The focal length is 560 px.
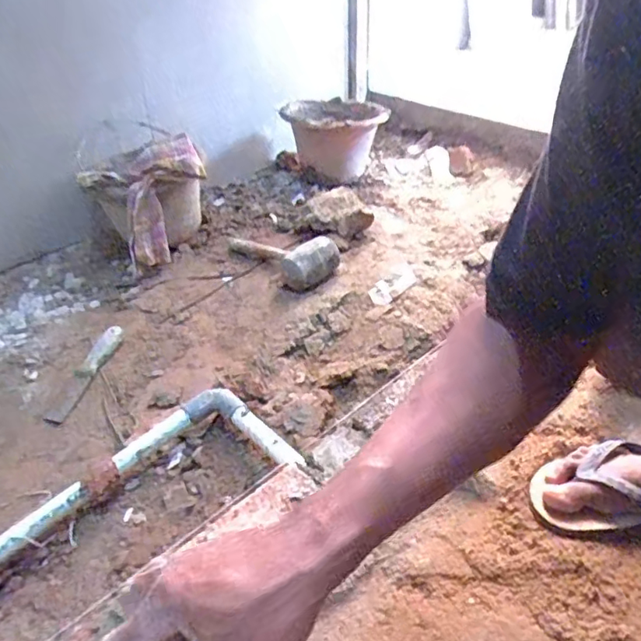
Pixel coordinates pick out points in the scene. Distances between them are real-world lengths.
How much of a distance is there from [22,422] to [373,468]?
691mm

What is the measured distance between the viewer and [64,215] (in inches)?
42.95

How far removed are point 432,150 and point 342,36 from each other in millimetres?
752

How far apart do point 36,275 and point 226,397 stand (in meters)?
0.588

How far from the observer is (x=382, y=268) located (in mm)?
1050

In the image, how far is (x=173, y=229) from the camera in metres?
1.129

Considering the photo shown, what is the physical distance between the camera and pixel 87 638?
19.99 inches

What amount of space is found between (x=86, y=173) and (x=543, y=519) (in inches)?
36.85

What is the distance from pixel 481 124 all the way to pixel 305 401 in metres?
1.035

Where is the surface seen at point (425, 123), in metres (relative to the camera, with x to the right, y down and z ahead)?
(0.287, -0.538, 1.538)

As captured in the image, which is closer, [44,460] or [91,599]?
[91,599]

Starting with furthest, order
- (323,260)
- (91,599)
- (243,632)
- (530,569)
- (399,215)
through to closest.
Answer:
(399,215) > (323,260) > (91,599) > (530,569) > (243,632)

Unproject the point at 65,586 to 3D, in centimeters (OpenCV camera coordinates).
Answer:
(-29.0, 30.2, 64.2)

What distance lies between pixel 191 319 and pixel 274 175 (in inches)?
25.67

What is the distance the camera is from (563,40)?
217.1 cm

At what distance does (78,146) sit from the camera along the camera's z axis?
1.155 m

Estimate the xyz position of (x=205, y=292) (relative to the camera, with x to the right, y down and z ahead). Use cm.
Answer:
(-21.4, -5.1, 105.1)

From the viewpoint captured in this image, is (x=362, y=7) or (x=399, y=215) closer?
(x=399, y=215)

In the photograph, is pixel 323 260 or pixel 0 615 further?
pixel 323 260

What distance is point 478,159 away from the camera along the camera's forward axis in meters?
1.419

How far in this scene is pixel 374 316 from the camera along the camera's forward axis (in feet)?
3.082

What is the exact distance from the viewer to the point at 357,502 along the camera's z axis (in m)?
0.312

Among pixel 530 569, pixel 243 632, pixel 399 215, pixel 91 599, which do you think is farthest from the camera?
pixel 399 215
